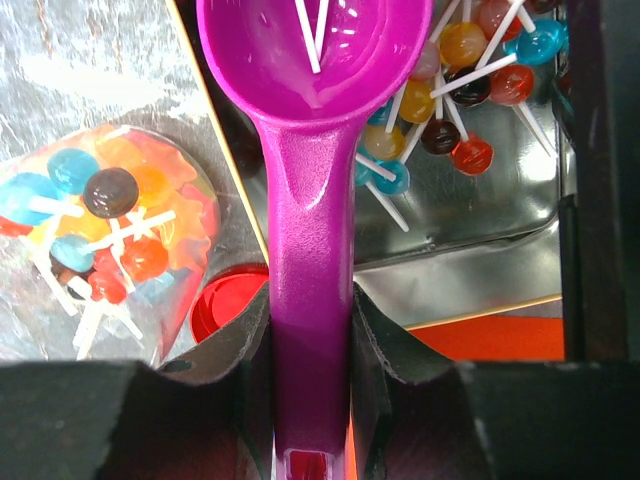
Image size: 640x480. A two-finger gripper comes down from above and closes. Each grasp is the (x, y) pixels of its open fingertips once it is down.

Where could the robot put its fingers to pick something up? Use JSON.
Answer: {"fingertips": [[33, 196], [191, 191]]}

